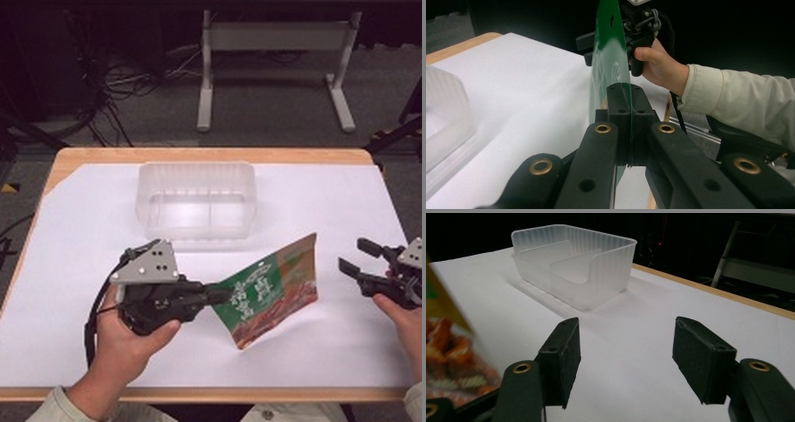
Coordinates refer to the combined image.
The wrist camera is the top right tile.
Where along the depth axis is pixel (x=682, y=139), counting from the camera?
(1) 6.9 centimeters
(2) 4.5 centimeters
1
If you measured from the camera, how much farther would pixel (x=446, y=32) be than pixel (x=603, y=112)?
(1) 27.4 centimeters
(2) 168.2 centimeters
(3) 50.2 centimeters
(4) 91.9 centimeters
2
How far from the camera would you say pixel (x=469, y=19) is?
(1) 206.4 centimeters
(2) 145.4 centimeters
1
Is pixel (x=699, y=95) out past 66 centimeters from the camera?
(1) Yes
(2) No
2
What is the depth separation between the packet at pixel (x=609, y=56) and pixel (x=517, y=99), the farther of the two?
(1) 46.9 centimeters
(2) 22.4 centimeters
2
